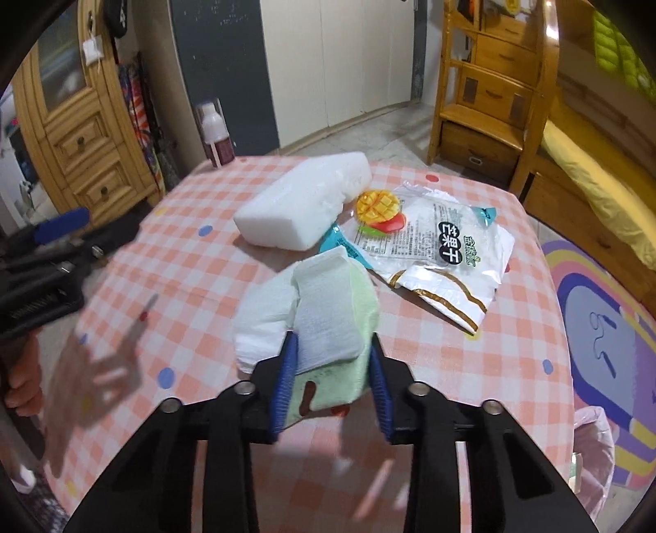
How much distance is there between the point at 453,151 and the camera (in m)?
1.052

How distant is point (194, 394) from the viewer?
12.3 centimetres

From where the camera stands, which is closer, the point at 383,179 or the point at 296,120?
the point at 383,179

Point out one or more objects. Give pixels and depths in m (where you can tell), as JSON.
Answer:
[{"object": "tissue wad", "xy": [324, 324], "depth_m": 0.113}, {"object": "pink bin bag", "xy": [595, 447]}, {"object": "worktop", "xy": [213, 287], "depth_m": 0.171}]

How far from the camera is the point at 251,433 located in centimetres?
6.1

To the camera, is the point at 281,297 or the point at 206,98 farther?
the point at 206,98

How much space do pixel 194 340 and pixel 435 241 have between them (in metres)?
0.177

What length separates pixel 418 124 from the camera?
4.911ft

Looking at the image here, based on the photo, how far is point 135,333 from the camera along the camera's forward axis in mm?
148

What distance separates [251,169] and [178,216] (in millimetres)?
107

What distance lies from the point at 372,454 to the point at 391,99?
2.151 metres

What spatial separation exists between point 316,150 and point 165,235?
1200mm

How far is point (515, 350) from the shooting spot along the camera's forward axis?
128mm

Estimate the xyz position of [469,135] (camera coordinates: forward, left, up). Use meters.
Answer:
(0.916, -0.647, 0.674)

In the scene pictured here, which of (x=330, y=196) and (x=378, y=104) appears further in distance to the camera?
(x=378, y=104)

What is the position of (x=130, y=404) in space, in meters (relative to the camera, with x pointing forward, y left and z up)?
(0.114, 0.135, -0.084)

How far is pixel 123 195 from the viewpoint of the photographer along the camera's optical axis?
2.412 feet

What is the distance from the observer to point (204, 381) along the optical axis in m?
0.129
